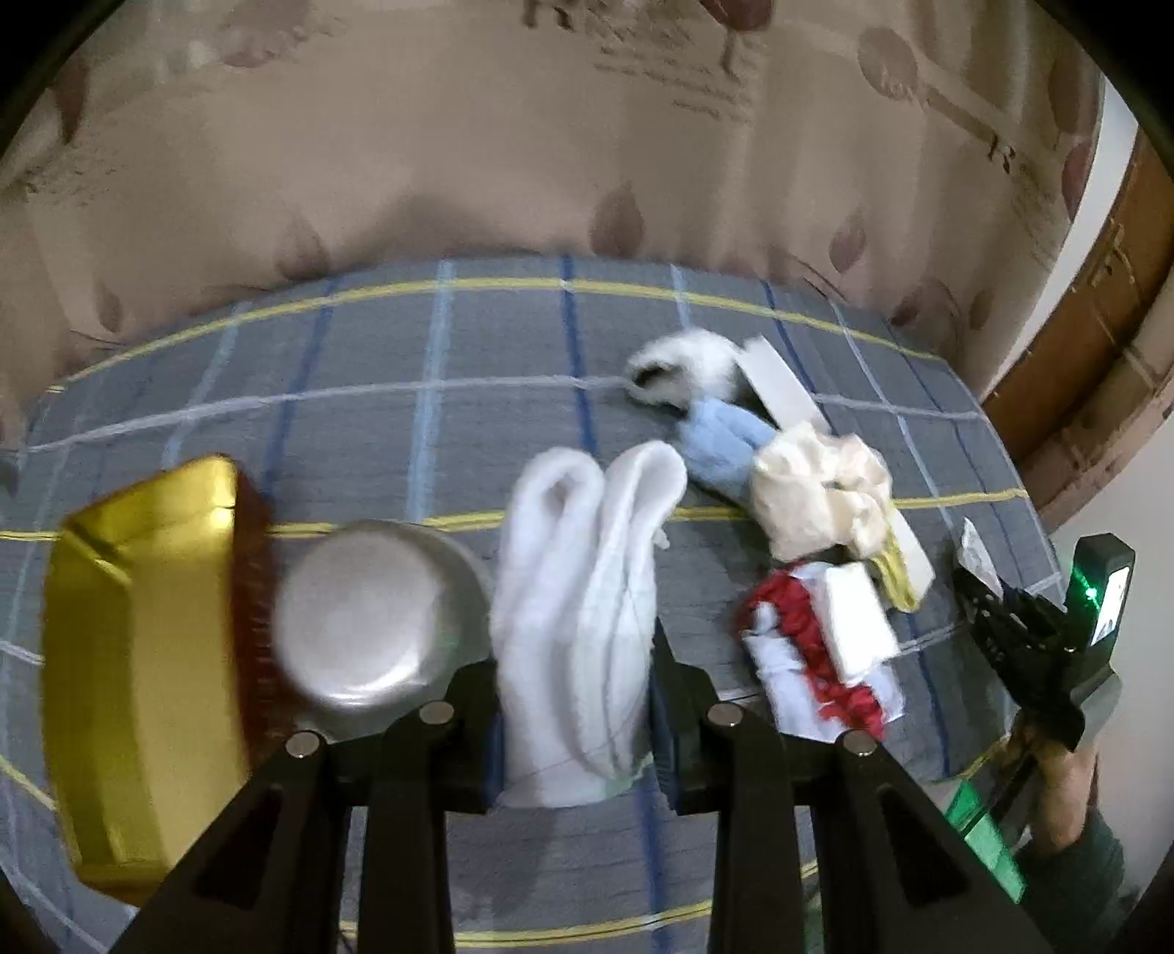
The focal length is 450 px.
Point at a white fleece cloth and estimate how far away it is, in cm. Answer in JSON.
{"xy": [572, 617], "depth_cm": 9.5}
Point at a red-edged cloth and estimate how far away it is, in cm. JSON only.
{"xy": [853, 707], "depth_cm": 18.2}
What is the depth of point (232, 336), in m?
0.29
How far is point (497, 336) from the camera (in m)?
0.32
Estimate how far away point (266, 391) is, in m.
0.27
